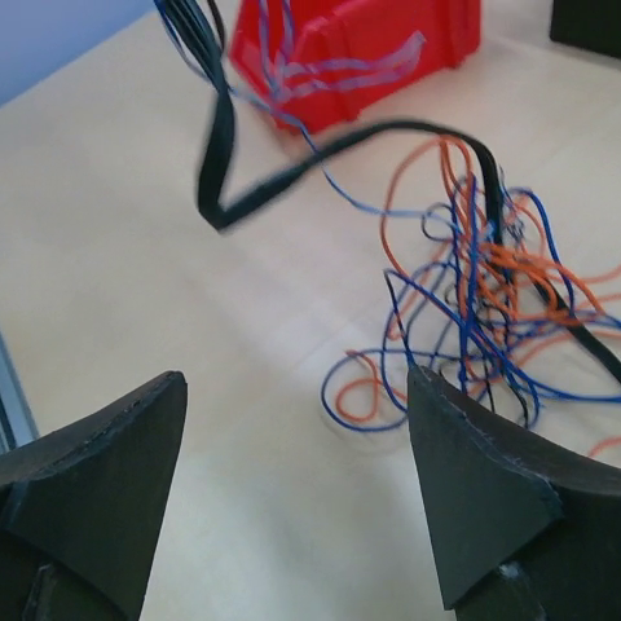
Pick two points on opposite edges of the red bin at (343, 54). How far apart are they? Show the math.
Actual span ≈ 17.0 cm
Edge pixels: (234, 66), (456, 66)
Span in pixels = 456 − 234 = 222 px
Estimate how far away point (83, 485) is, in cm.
8.3
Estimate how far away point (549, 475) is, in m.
0.072
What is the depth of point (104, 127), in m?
0.477
